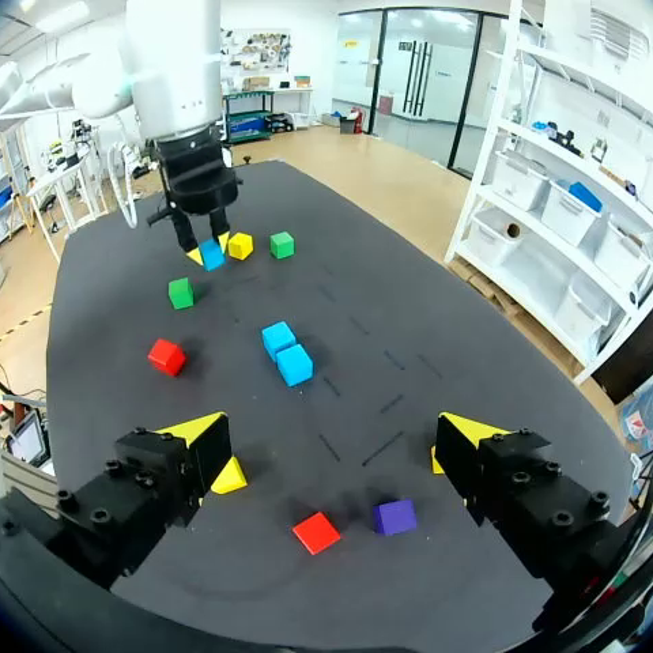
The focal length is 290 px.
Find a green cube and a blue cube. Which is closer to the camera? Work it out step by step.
Green cube: pixel (282, 241), depth ≈ 44.4 cm
Blue cube: pixel (294, 361), depth ≈ 30.2 cm
Comparison: 30.2 < 44.4
Answer: blue cube
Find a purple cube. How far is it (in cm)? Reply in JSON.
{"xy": [393, 517], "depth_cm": 20.2}
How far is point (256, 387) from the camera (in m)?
0.31
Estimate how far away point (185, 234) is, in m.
0.32
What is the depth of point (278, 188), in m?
0.64
